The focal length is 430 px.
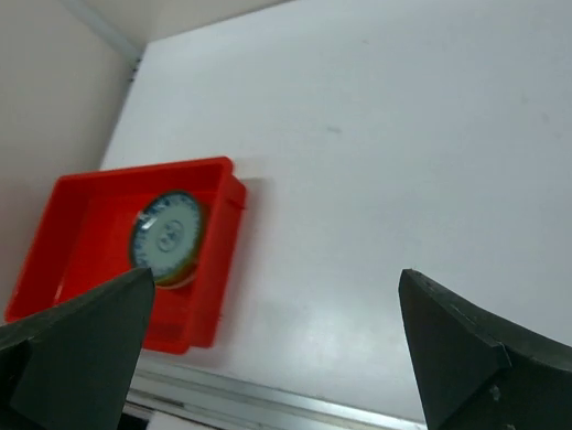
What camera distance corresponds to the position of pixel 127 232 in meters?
0.80

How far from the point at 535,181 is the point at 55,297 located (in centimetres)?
82.8

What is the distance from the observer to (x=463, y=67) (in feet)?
1.99

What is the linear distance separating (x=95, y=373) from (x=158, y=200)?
2.071 feet

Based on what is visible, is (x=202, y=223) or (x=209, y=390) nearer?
(x=209, y=390)

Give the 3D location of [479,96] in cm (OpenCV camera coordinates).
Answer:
(26.0, -15.8, 57.6)

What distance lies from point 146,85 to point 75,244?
0.38 m

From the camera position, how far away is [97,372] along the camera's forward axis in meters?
0.11

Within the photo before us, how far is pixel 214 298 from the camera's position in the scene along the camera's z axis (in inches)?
24.28

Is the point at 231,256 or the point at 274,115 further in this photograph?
the point at 274,115

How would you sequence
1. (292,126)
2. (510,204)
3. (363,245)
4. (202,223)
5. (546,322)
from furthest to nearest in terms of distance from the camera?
1. (292,126)
2. (202,223)
3. (363,245)
4. (510,204)
5. (546,322)

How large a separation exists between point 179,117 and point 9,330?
82.4cm

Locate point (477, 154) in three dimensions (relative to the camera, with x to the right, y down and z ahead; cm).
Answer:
(24.3, -7.6, 54.6)

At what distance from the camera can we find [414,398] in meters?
0.47

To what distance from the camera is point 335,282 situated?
569 mm

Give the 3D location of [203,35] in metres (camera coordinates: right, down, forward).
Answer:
(-0.179, -0.388, 0.944)

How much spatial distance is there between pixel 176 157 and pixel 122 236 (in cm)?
17.9

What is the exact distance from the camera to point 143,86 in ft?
3.20

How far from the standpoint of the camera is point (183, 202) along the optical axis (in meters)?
0.69

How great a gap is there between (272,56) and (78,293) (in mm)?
567

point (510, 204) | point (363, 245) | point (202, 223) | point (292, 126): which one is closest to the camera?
point (510, 204)

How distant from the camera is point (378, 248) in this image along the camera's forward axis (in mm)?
560

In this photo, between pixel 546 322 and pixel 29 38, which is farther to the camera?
pixel 29 38
